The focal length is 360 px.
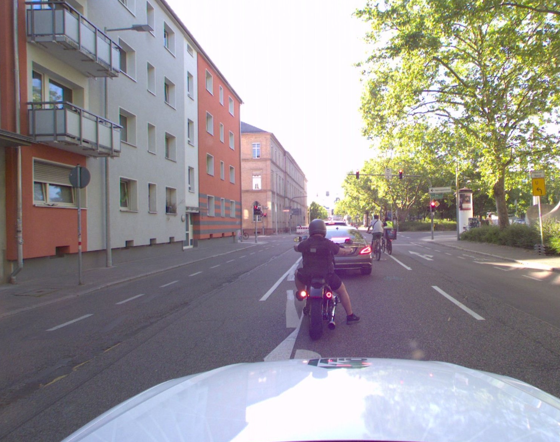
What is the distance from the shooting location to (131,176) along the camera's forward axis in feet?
53.0

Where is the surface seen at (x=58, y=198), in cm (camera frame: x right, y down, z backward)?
(-695, -71, -1284)

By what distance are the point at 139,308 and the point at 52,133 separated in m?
6.34

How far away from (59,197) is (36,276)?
9.25 ft

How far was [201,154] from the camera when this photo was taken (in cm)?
2375

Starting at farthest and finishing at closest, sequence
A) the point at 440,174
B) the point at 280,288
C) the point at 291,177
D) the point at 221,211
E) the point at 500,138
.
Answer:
the point at 291,177 → the point at 440,174 → the point at 221,211 → the point at 500,138 → the point at 280,288

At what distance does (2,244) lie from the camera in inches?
415

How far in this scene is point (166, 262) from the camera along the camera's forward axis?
15949 mm

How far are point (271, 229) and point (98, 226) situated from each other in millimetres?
35663

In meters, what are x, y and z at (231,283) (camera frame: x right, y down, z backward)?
(-1.20, 1.63, -9.94)

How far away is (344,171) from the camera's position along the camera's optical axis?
7445 centimetres

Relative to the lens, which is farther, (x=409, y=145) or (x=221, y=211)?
(x=221, y=211)

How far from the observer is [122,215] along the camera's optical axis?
15.4 m

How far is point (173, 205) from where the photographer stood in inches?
790

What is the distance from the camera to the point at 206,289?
920 centimetres

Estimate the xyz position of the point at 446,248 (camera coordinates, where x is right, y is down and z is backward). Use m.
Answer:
(9.92, 1.58, -20.17)

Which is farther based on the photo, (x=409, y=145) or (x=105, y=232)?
(x=409, y=145)

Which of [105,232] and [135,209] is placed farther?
[135,209]

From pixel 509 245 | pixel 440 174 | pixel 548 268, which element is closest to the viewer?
pixel 548 268

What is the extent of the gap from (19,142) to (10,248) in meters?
2.78

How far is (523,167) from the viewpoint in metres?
23.4

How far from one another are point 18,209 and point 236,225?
2078cm

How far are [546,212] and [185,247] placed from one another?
19.8 m
